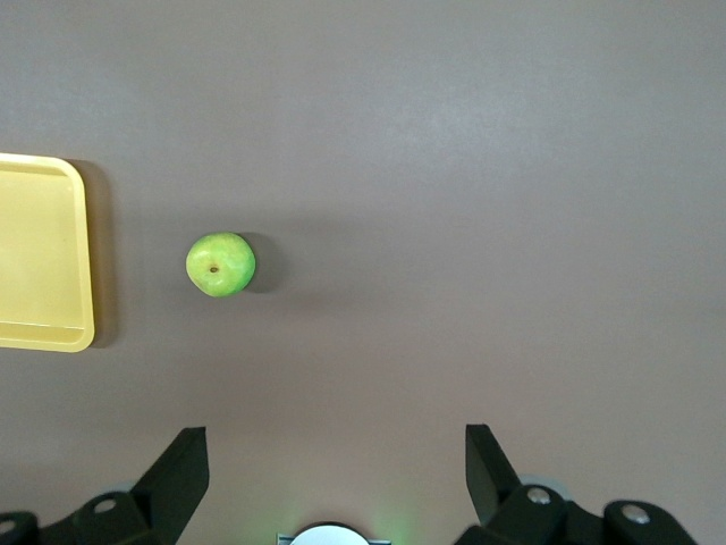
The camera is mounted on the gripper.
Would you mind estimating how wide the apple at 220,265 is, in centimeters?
Roughly 8.3 cm
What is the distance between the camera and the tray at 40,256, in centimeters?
Roughly 59.8 cm
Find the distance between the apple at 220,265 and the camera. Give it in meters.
Roughly 0.528 m
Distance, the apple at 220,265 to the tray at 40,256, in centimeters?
Roughly 28.2 cm
